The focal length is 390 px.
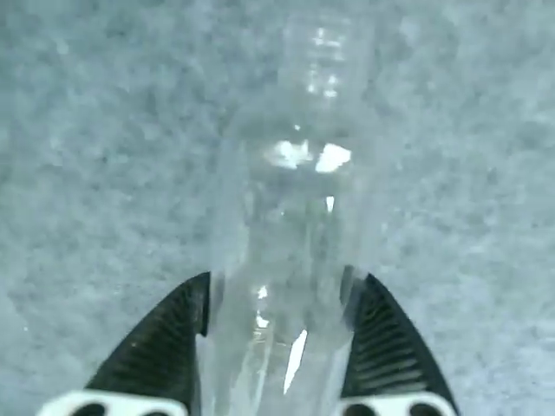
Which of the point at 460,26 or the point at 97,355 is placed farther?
the point at 97,355

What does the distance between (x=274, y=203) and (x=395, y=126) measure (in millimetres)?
40

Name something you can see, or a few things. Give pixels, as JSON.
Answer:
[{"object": "clear uncapped bottle", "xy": [295, 199]}]

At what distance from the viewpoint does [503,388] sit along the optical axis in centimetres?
14.6

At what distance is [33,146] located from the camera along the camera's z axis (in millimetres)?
115

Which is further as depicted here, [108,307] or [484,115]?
[108,307]

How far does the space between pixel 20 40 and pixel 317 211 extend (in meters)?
0.091

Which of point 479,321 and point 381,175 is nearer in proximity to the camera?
point 381,175

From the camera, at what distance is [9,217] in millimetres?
125

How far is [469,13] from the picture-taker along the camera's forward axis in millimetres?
96

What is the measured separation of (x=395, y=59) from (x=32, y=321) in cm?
15.0

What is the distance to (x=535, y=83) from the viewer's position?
10.2cm

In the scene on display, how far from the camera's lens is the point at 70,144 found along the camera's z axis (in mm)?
114

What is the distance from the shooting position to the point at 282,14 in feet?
0.320

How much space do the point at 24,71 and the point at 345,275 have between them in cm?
10.6

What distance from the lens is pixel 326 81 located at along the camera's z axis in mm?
103

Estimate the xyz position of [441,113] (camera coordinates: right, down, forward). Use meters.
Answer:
(0.042, -0.025, 0.106)

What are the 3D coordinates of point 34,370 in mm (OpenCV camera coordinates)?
(-99, 63, 153)
